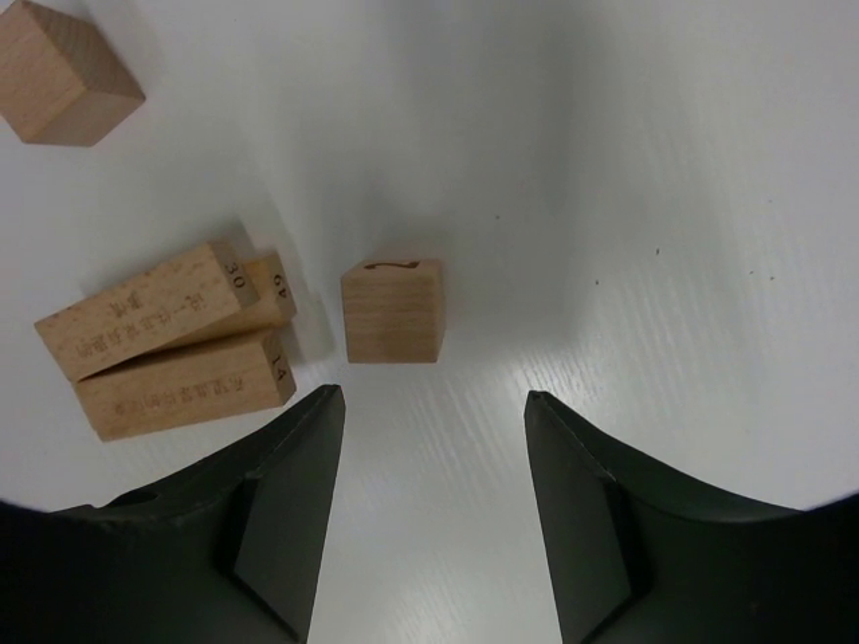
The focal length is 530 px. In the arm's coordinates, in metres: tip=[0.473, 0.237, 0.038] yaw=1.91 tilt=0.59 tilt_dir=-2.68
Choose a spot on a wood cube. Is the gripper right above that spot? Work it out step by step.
Wood cube: at (392, 298)
Spot straight below the gripper: (442, 348)
Offset right in the picture: about -0.013 m
Offset up in the picture: about 0.025 m
Picture right, in the arm's axes = (cos(yaw), sin(yaw)) = (cos(1.91), sin(1.91)) = (-0.333, 0.943)
Picture up, in the arm's axes = (-sin(yaw), cos(yaw)) = (-0.943, -0.333)
Move = offset right * picture right + offset up * picture up = -0.013 * (-0.333, 0.943) + 0.025 * (-0.943, -0.333) = (-0.019, -0.021) m
Target = tip + move = (0.473, 0.237) + (-0.019, -0.021) = (0.454, 0.216) m
Length of the move = sqrt((-0.019)^2 + (-0.021)^2) = 0.028 m
Lined up (within 0.02 m)? 0.028 >= 0.02, so no
